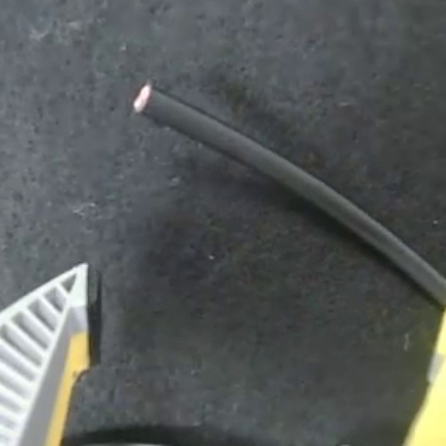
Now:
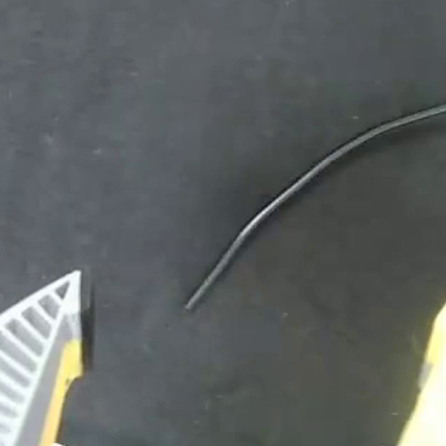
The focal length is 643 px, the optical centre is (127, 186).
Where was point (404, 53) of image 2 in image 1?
out of view
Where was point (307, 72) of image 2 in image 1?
out of view
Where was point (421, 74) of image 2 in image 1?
out of view
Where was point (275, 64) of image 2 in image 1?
out of view
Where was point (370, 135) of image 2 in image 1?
out of view
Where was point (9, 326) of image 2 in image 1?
on the gripper
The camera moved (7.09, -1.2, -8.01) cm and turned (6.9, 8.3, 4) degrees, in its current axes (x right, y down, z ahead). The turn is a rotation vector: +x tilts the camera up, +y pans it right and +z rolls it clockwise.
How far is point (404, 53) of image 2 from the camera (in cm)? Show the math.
Match in image 1: out of view, so can't triangulate
Depth ~ 23.9 cm
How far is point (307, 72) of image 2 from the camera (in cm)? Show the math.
Match in image 1: out of view, so can't triangulate
Depth ~ 23.4 cm
